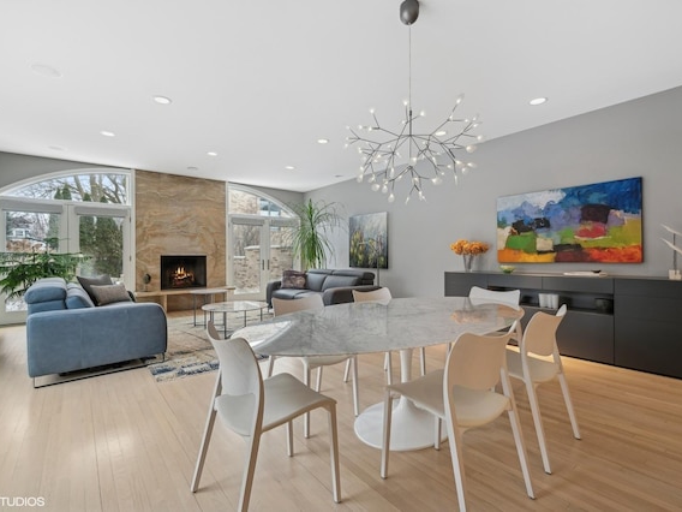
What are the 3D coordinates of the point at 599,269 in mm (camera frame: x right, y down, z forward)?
(2758, 147, 3831)

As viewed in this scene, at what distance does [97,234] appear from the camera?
591 centimetres

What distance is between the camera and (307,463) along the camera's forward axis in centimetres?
189

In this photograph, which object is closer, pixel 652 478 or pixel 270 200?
pixel 652 478

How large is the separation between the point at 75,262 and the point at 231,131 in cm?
296

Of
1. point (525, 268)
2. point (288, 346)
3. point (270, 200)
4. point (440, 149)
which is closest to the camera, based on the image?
point (288, 346)

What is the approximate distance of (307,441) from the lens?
6.94 ft

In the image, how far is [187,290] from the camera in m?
6.25

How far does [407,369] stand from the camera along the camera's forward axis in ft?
7.64

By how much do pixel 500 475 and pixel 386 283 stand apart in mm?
4561

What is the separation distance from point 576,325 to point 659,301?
707 millimetres

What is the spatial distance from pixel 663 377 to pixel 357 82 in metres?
3.72

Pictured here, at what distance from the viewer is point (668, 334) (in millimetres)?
3106

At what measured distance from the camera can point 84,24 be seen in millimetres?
2297

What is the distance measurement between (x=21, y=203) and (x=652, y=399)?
26.1 feet

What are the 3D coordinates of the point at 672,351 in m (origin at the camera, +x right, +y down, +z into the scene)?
(2.84, 0.82, 3.09)

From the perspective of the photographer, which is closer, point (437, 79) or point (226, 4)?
point (226, 4)

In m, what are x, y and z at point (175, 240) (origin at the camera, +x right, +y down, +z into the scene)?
(-3.22, -0.29, 6.71)

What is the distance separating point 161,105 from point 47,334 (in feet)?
7.90

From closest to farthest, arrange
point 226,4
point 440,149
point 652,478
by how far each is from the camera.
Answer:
point 652,478 → point 226,4 → point 440,149

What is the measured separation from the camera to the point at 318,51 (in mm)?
2656

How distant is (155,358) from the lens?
3.66 m

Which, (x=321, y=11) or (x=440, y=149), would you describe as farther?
(x=440, y=149)
